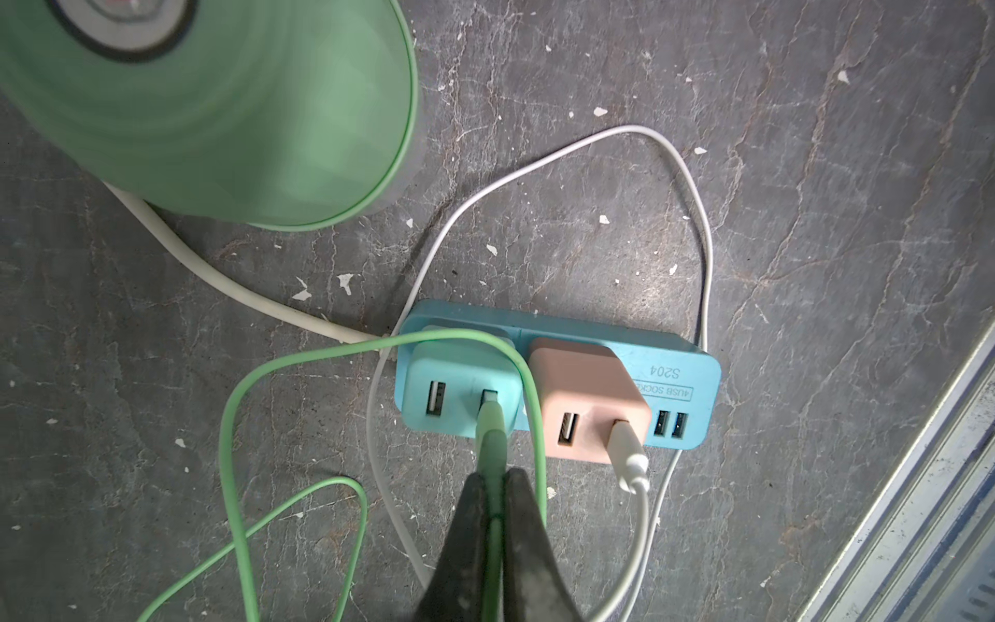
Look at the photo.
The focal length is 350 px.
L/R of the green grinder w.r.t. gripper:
left
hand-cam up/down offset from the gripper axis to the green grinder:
9 cm up
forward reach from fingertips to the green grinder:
2 cm
